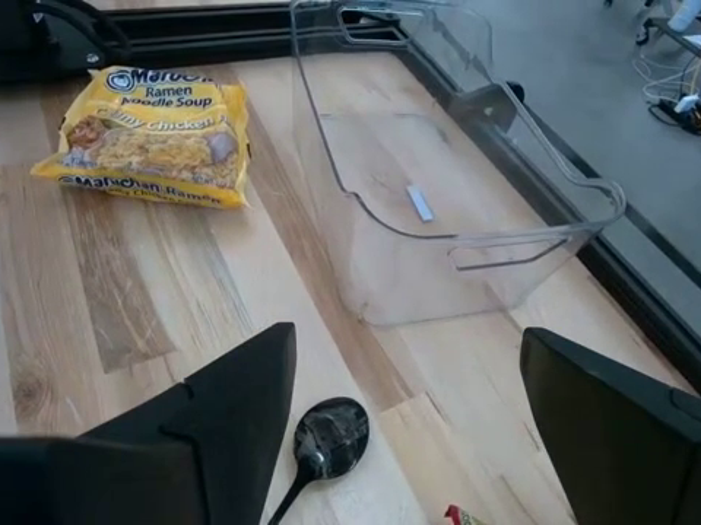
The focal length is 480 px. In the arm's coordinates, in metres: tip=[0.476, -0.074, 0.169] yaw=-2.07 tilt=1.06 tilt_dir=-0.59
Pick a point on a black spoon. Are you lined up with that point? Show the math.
Black spoon: at (320, 439)
Where the gripper would land if lowered straight down: (326, 518)
Error right in the picture ~ -0.007 m
Error up in the picture ~ 0.036 m
Picture right, in the arm's axes = (cos(yaw), sin(yaw)) = (cos(-2.07), sin(-2.07)) = (-0.479, -0.878)
Picture up, in the arm's axes = (-sin(yaw), cos(yaw)) = (0.878, -0.479)
Move = error right * picture right + error up * picture up = -0.007 * (-0.479, -0.878) + 0.036 * (0.878, -0.479) = (0.035, -0.011) m
Target = tip + move = (0.476, -0.074) + (0.035, -0.011) = (0.511, -0.085) m
Length of the move = sqrt(0.035**2 + (-0.011)**2) = 0.037 m
Lined up (within 0.02 m)? 0.037 >= 0.02, so no
